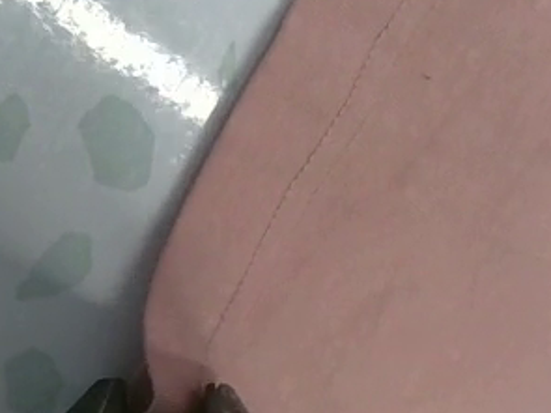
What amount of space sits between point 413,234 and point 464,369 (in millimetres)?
44

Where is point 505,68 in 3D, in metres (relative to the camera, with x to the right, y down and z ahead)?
(0.048, -0.029, 0.162)

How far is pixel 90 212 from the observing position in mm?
132

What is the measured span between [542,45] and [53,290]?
11.5 cm

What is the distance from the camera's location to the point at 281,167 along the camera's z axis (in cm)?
14.5

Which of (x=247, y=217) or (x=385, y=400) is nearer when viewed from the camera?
(x=247, y=217)

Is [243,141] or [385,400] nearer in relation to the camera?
[243,141]

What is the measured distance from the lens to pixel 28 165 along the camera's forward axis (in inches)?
4.91

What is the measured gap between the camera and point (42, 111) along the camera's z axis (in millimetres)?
123

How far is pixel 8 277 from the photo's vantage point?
0.128 meters

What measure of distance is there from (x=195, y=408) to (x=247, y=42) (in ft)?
0.245

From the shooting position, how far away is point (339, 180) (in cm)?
15.2

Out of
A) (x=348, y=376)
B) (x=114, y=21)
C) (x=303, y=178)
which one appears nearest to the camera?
(x=114, y=21)

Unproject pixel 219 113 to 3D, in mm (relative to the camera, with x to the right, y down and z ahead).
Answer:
(-11, -17, 139)

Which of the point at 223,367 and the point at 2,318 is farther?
the point at 223,367

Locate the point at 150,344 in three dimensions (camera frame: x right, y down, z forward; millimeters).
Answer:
(-25, 28, 143)

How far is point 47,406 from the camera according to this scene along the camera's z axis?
13.9cm

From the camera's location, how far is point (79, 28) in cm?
12.2

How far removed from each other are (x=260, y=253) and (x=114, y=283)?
3.0 cm

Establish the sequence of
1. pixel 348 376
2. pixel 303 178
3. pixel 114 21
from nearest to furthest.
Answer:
pixel 114 21
pixel 303 178
pixel 348 376

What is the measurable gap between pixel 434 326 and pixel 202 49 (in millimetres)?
87

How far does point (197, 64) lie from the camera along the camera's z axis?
134 millimetres
